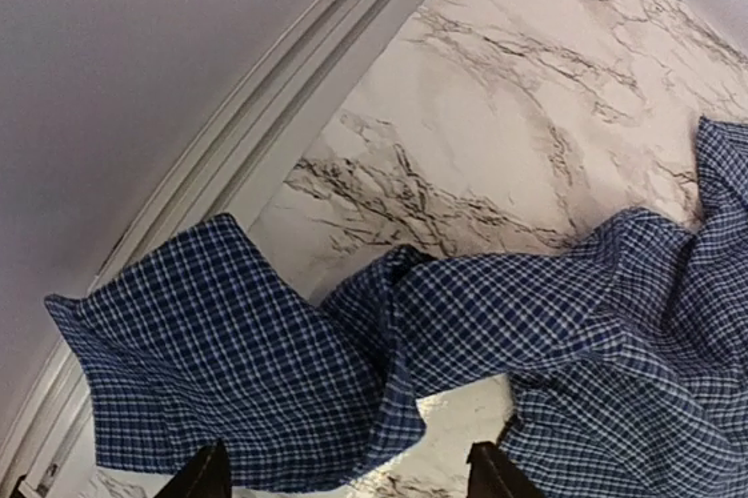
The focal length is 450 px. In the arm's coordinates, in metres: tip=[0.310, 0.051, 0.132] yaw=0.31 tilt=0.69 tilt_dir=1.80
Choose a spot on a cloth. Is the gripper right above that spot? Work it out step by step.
Cloth: at (624, 338)
Going straight down, the gripper lands at: (337, 412)
Error right in the image: about 0.122 m
Error up in the image: about 0.024 m
Image right, in the arm's axes = (cos(yaw), sin(yaw)) = (cos(0.31), sin(0.31)) = (0.952, 0.305)
Image up, in the arm's axes = (-sin(yaw), cos(yaw)) = (-0.305, 0.952)
Move = error right * image right + error up * image up = 0.122 * (0.952, 0.305) + 0.024 * (-0.305, 0.952) = (0.109, 0.060) m
Goal = tip + move = (0.310, 0.051) + (0.109, 0.060) = (0.419, 0.111) m
Length of the move = sqrt(0.109^2 + 0.060^2) = 0.124 m
Lined up (within 0.02 m)? 0.124 >= 0.02, so no
